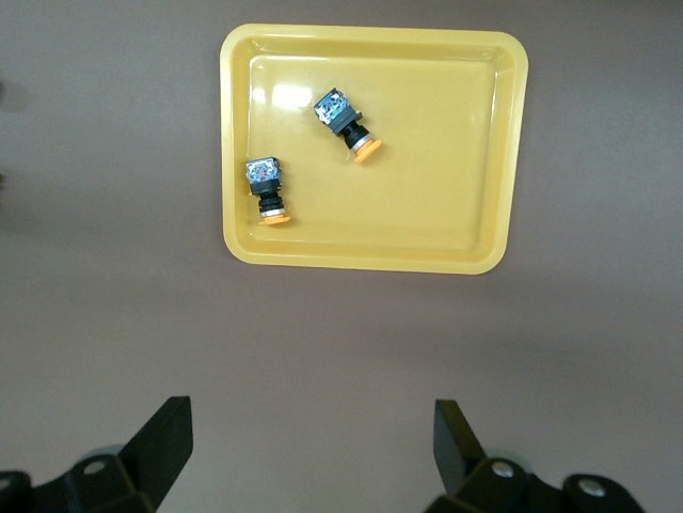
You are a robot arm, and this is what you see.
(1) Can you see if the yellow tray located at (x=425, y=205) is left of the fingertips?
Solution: Nope.
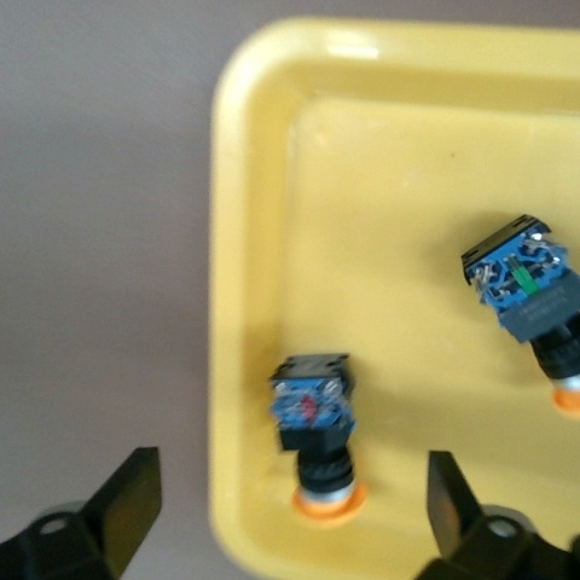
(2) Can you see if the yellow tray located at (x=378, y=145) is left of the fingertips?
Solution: Nope.
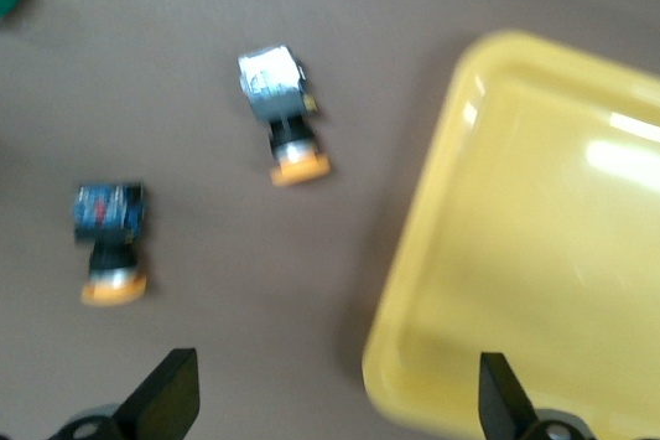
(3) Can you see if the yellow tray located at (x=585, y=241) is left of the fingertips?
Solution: Nope.
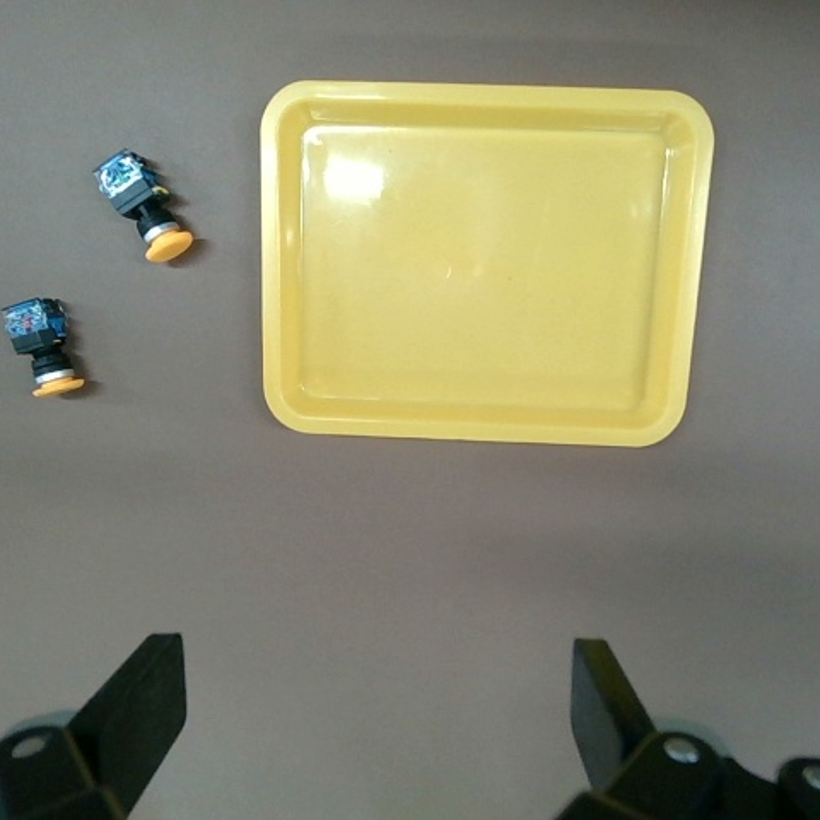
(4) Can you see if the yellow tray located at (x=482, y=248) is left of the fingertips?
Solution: Nope.
